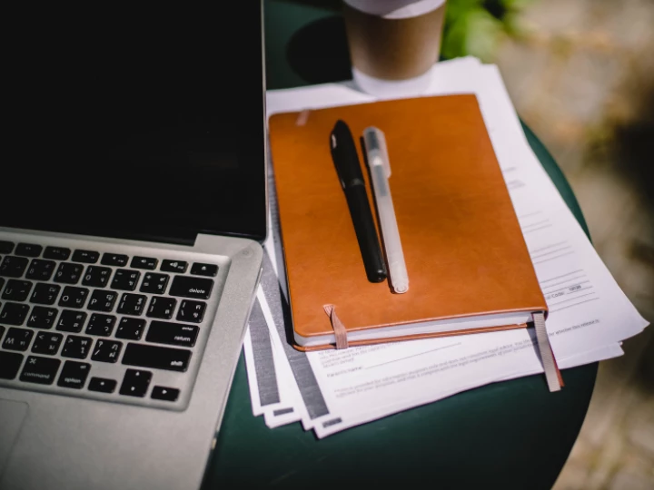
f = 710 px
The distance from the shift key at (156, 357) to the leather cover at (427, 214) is 19.4 cm.
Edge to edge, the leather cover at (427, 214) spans 17.1 cm.
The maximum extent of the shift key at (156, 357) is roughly 3.7 cm.
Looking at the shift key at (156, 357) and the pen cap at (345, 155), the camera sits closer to the shift key.
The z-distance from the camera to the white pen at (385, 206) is 46.2 cm.
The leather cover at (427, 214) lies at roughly 46.9 cm from the camera.
